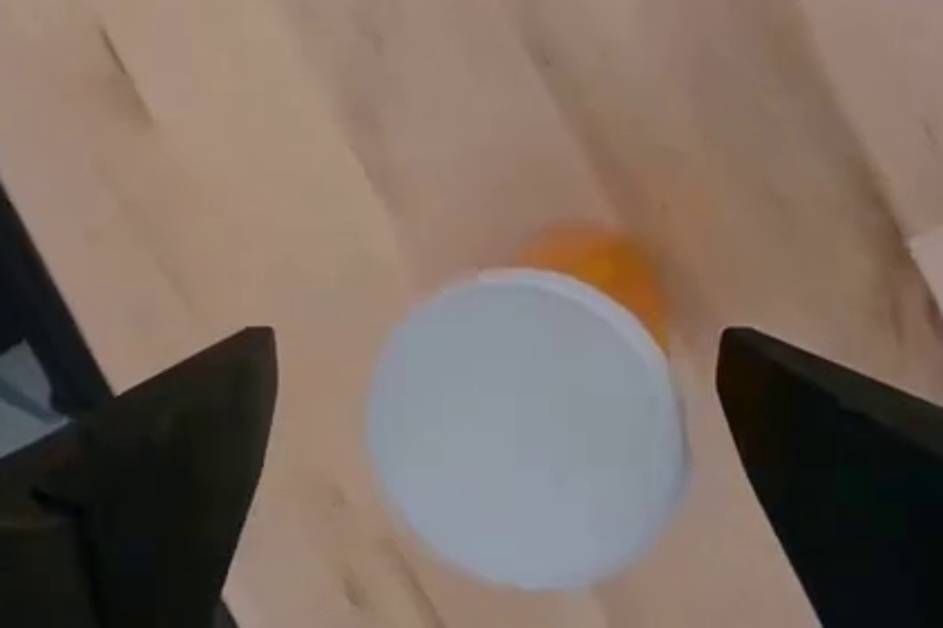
| finger alignment to the white cap at (x=528, y=450) (centimetres) | right 0.2 / down 0.6 |
